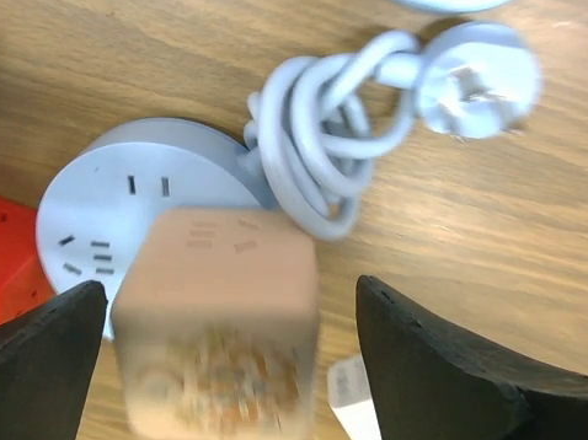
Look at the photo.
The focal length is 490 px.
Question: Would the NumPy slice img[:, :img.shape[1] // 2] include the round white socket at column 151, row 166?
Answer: Yes

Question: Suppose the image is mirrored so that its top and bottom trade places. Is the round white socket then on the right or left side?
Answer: Left

